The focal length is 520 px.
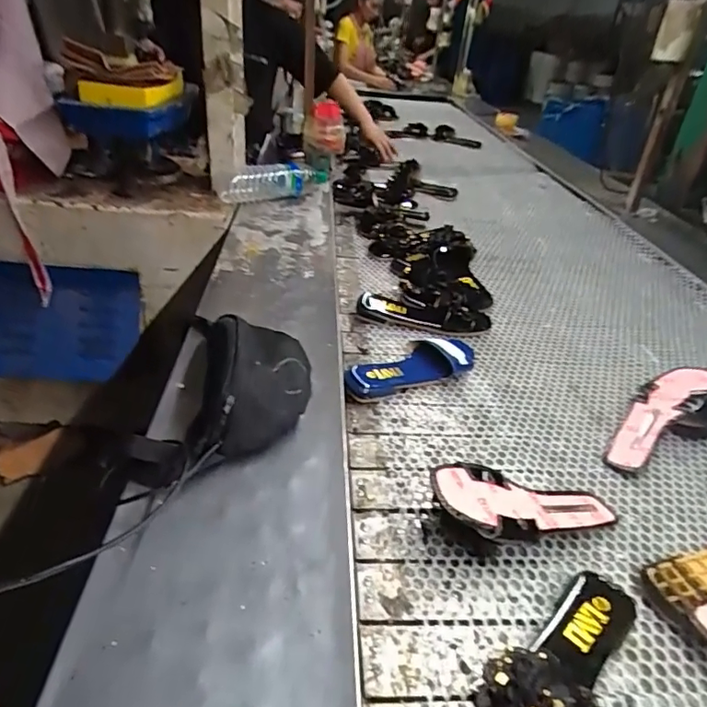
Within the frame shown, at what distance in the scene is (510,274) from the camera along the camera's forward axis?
47.53 inches

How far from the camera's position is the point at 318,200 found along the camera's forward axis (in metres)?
1.53

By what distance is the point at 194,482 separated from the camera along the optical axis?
0.57 m

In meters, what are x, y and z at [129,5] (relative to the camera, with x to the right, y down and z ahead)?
(-0.668, -1.039, 1.537)

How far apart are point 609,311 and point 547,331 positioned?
0.18m

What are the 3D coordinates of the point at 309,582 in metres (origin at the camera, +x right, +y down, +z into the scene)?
(-0.042, 0.218, 0.491)

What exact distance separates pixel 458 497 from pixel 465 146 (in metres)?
2.48

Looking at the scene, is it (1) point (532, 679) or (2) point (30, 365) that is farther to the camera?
(2) point (30, 365)

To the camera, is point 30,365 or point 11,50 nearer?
point 11,50

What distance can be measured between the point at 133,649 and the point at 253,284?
0.71 m

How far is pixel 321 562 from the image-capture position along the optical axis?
507 mm

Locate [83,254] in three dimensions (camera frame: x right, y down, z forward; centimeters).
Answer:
(-70.5, -25.8, 134.5)

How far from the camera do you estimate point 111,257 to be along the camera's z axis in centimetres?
135.4

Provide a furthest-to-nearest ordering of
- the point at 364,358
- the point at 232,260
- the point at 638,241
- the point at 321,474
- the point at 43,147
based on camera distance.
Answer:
the point at 638,241 > the point at 43,147 > the point at 232,260 > the point at 364,358 > the point at 321,474

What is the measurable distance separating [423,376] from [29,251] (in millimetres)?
1108

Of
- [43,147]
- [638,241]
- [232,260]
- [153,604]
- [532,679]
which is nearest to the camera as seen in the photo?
[532,679]

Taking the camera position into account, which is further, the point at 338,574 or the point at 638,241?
the point at 638,241

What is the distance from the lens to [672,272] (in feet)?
4.13

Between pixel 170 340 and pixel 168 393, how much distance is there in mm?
722

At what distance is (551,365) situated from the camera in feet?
2.93

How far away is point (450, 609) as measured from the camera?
50.9cm

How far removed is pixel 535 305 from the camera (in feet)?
3.59

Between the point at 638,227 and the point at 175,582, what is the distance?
61.53 inches
